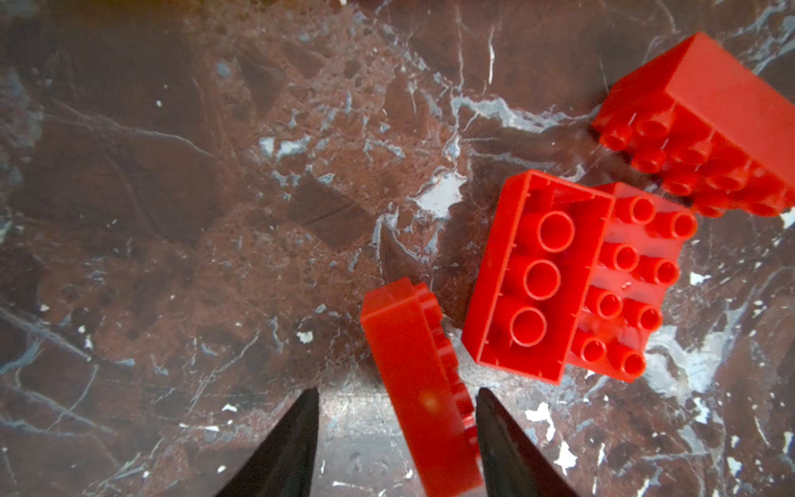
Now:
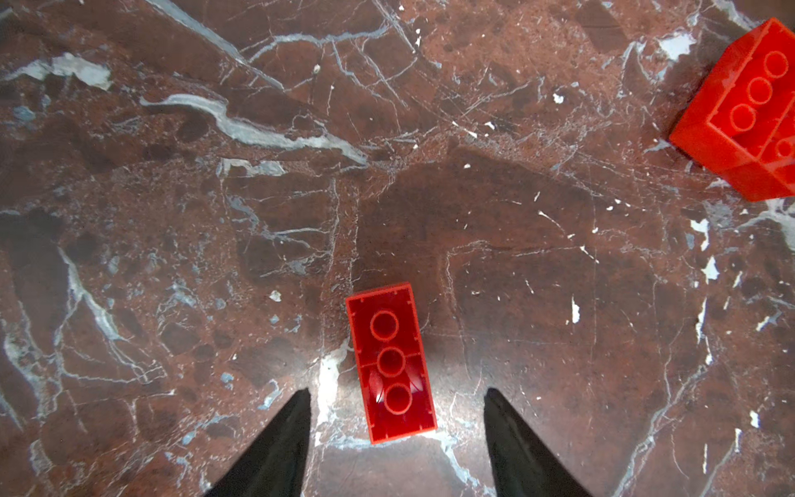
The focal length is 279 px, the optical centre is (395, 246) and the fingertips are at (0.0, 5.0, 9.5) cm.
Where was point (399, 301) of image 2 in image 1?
out of view
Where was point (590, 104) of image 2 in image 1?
[350, 325]
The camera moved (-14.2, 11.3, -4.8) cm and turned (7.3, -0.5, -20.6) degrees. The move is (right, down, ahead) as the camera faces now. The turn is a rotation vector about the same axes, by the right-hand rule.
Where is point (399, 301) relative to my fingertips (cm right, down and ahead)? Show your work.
Same point in image 1: out of view, so can't triangulate
Depth ~ 13.1 cm
Right of the camera ~ 0.2 cm
Down from the camera ~ 2.4 cm
Offset = (right, down, depth) - fingertips = (0.2, 2.4, 13.1) - (0.0, 5.0, 9.5) = (0.2, -2.6, 3.6) cm
If I closed now, would that point be between the fingertips? no
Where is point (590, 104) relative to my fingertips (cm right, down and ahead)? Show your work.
Same point in image 1: (350, 325)
Lens distortion: small
Without the rotation = (350, 325) rotated by (-7.3, 0.5, 20.6) degrees = (318, 342)
Disparity in x = 318 - 590 = -272 px
Pixels from centre = 318 - 395 = -77 px
Depth = (focal length * move right - pixels from centre * move ahead) / disparity = (279 * (-14.2) - (-77) * (-4.8)) / (-272) = (-3961.8 - 369.6) / (-272) = -4331.4 / (-272) = 15.9 cm
Right of the camera ~ 11.2 cm
Down from the camera ~ -7.6 cm
Offset = (right, down, depth) - fingertips = (11.2, -7.6, 15.9) - (0.0, 5.0, 9.5) = (11.2, -12.6, 6.4) cm
If I closed now, would that point be between the fingertips? no
